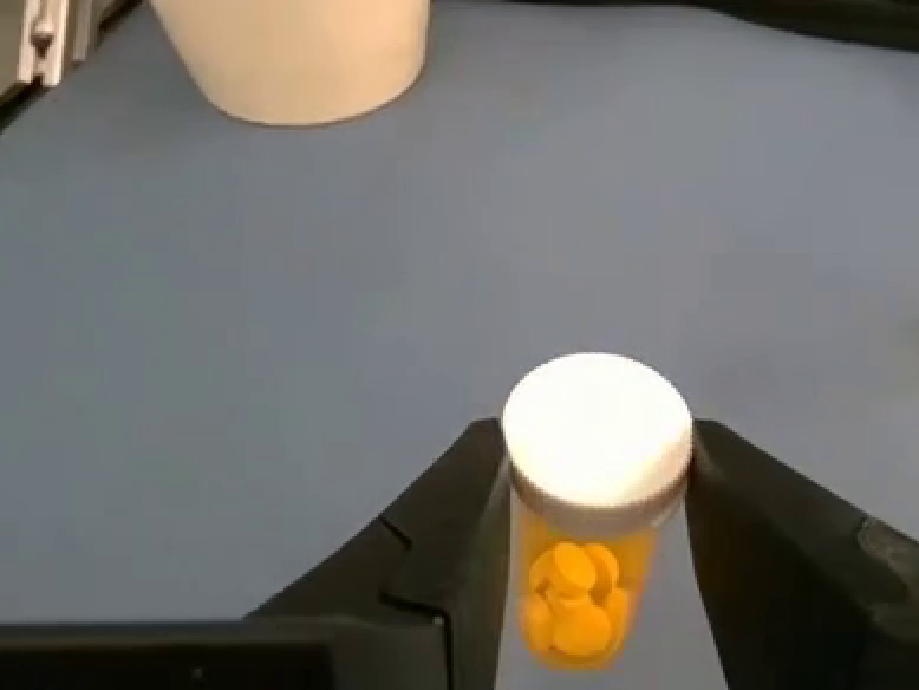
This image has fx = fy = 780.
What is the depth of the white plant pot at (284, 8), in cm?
28.4
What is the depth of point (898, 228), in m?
0.267
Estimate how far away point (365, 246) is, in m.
0.255
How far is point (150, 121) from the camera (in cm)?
29.9
